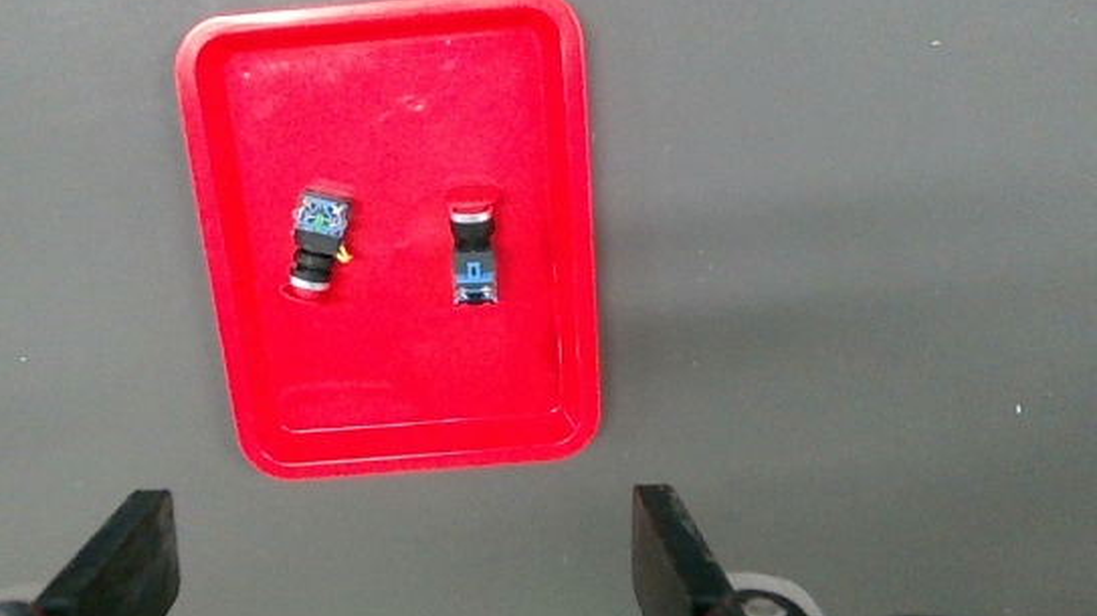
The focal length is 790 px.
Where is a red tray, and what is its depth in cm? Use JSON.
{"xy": [390, 93], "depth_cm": 53.9}
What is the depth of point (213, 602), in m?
0.64
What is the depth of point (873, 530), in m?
0.62
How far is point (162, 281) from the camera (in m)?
0.57
